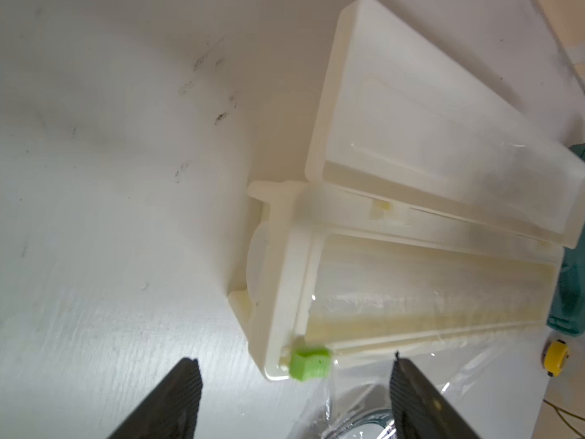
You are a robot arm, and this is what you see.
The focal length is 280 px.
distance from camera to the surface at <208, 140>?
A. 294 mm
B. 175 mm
B
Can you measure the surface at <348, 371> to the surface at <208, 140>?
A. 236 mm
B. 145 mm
A
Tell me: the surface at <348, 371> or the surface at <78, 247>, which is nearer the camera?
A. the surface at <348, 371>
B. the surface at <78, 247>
B
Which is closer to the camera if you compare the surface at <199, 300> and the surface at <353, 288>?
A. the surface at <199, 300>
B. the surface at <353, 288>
B
